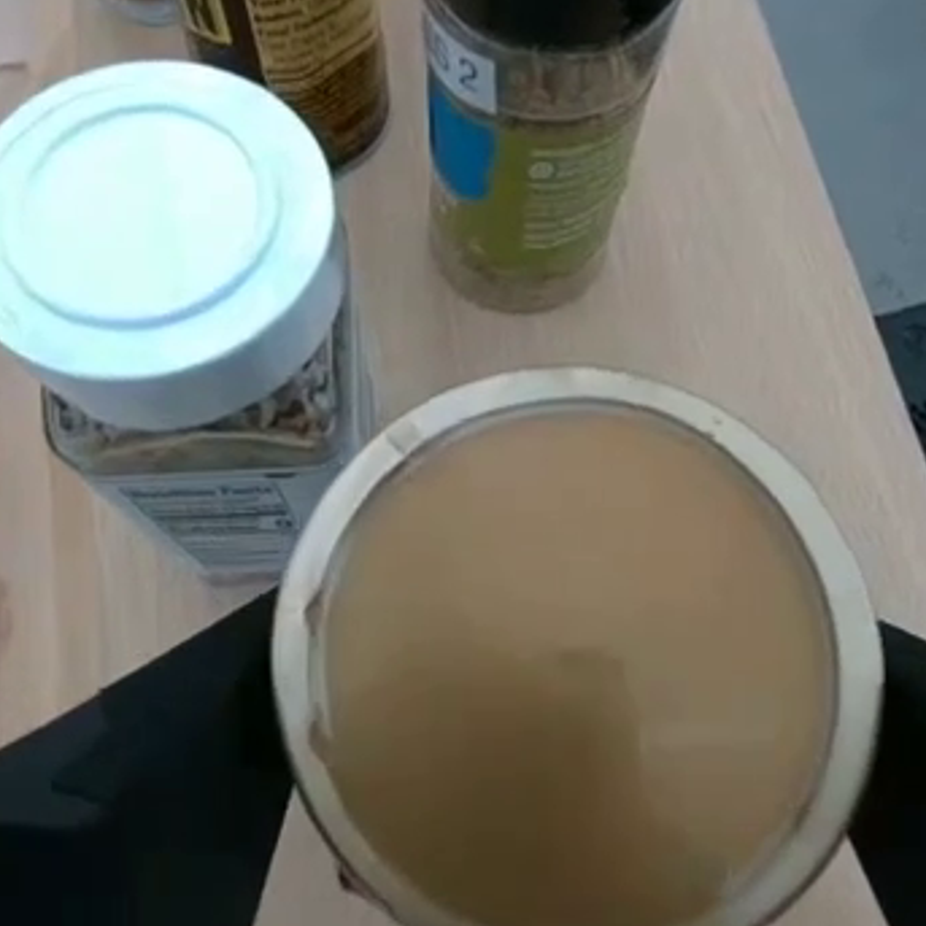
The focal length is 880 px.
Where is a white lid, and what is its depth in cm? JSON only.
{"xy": [152, 276], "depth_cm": 9.8}
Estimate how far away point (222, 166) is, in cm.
10.3
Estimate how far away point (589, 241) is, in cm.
19.9
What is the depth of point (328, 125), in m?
0.21
